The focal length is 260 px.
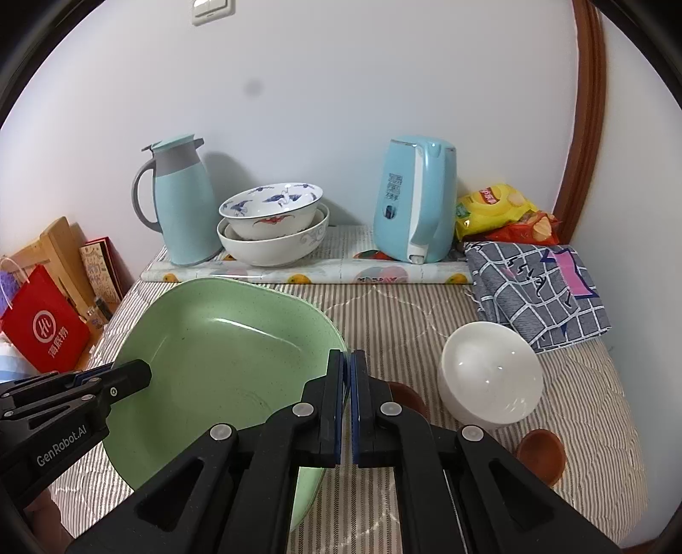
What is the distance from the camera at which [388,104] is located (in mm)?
389

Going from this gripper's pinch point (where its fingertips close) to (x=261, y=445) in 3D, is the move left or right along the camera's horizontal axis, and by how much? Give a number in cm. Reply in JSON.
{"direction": "left", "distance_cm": 2.4}

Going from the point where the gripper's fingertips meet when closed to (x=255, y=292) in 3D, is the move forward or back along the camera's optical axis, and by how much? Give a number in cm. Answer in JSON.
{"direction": "forward", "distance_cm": 2.6}

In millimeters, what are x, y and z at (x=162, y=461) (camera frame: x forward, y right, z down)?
(103, -111, 103)

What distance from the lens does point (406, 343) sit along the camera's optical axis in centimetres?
32.2

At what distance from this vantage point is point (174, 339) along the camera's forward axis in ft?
0.50

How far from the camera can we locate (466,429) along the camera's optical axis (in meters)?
0.07

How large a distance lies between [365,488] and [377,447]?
0.19 metres

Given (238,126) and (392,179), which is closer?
(392,179)

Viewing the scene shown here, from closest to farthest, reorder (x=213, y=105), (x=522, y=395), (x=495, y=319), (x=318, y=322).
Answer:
(x=318, y=322) → (x=522, y=395) → (x=495, y=319) → (x=213, y=105)

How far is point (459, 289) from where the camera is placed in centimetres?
39.6

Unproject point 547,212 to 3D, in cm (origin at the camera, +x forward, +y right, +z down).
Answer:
(51.0, 52.2, -20.3)

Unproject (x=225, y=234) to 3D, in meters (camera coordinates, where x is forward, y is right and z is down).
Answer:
(0.404, -0.204, -0.095)

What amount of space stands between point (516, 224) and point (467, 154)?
6.83 inches

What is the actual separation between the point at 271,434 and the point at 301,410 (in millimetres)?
14

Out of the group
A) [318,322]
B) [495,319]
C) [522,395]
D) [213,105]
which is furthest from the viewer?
[213,105]

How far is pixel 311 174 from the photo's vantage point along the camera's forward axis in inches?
18.87

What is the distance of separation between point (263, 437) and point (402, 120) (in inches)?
20.25

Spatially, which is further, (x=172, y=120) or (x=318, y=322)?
(x=172, y=120)

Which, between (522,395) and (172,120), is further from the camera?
(172,120)

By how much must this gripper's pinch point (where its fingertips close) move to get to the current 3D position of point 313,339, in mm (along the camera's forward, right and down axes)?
(19, -20, -8)

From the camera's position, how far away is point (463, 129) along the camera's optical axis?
0.41m

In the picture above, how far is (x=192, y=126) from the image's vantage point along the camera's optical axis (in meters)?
0.39

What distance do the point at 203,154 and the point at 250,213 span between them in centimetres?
17.8

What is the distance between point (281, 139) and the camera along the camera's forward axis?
1.415 feet

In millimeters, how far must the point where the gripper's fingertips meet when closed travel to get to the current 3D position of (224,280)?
94

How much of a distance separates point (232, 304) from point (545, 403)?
1.195 feet
